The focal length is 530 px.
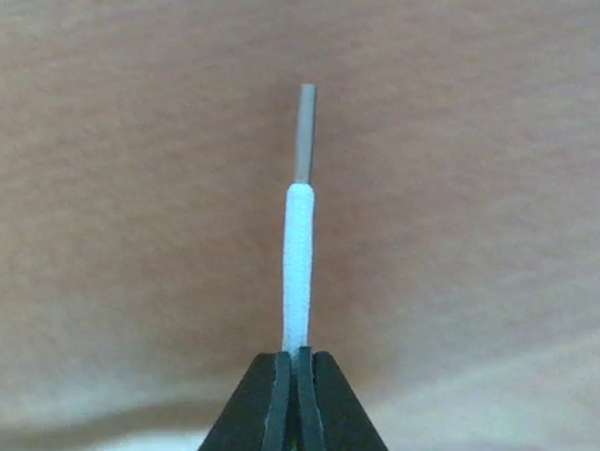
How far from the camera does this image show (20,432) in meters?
0.107

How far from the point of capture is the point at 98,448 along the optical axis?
0.108 m

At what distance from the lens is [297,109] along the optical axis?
3.99 inches

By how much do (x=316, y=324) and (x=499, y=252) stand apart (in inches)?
1.54

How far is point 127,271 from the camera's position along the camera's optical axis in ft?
0.341

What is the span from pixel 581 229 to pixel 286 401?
0.070 meters

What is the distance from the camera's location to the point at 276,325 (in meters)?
0.107

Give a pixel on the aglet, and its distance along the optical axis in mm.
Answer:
(308, 132), 102 mm

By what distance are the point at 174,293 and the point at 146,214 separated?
0.016 meters

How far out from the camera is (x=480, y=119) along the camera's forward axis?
10.3 centimetres

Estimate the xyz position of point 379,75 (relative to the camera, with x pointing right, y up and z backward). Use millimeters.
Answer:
(15, 29, -101)

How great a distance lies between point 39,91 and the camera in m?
0.099

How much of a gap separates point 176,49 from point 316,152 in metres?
0.033

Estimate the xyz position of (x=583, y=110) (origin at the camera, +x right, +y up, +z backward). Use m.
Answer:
(0.056, 0.023, -0.104)

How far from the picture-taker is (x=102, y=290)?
0.342ft
